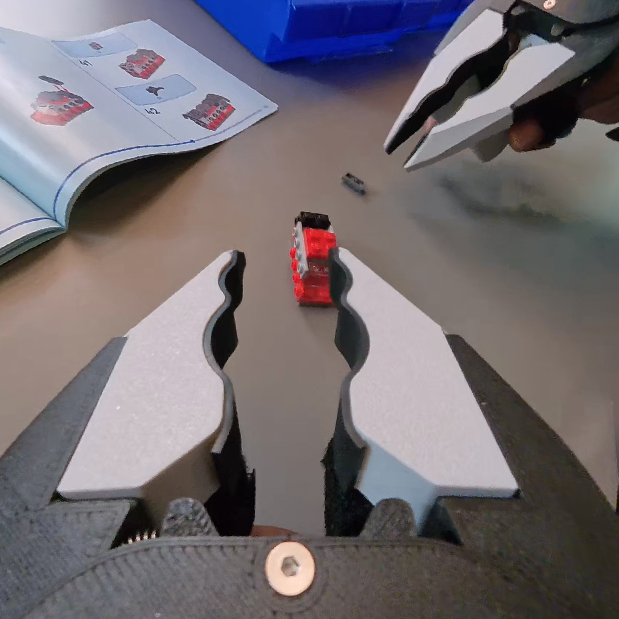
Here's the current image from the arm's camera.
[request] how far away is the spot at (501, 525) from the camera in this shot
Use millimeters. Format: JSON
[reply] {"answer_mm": 61}
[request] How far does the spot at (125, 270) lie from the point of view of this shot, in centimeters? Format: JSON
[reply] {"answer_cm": 18.5}
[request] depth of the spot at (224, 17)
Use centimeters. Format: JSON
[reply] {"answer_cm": 31.6}
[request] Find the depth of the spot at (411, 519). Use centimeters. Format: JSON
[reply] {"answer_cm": 6.1}
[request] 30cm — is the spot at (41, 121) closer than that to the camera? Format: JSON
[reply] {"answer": true}
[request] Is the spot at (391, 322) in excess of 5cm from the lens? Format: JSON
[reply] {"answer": true}
